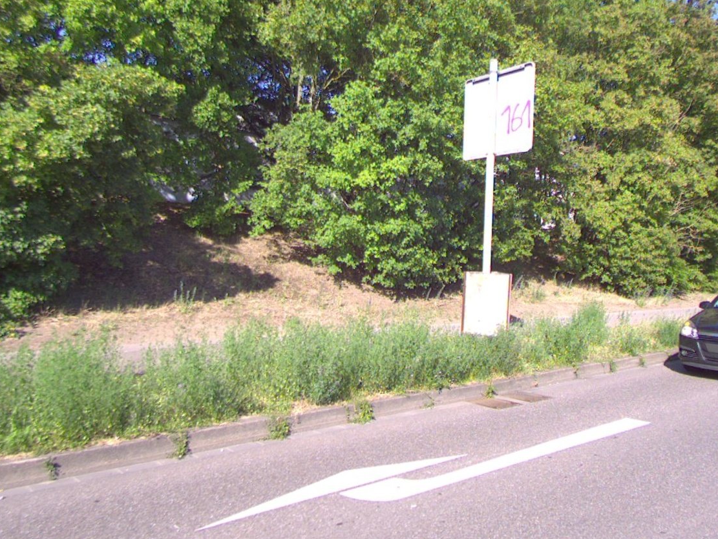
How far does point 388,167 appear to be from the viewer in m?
13.3

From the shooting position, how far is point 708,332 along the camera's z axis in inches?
369

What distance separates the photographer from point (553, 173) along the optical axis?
18181mm

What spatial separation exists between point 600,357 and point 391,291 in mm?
5735

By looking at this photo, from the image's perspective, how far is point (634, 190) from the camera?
19.5m

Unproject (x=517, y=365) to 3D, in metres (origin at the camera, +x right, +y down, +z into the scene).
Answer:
(2.08, 1.20, 8.34)

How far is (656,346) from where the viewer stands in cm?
1114

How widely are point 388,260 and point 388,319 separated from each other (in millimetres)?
1722

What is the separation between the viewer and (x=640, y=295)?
21.1 meters

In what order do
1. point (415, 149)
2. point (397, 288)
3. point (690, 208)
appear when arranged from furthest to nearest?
point (690, 208) > point (397, 288) > point (415, 149)

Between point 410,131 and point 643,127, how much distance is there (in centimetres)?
1101

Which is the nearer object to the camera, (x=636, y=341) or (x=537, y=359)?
(x=537, y=359)

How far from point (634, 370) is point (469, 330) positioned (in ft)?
10.4

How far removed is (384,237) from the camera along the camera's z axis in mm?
13787

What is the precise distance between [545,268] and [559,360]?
11976 mm

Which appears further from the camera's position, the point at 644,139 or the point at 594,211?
the point at 644,139

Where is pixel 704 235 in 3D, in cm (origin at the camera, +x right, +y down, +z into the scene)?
(1338, -126, 2485)

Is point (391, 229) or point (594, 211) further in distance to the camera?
point (594, 211)

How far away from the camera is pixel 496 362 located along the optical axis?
26.6 feet

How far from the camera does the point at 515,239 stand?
1639 cm

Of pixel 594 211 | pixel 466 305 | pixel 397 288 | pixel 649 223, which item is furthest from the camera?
pixel 649 223

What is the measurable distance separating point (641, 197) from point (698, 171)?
1.90 meters

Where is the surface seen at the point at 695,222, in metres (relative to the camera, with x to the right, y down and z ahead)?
(14.57, -1.93, 27.82)
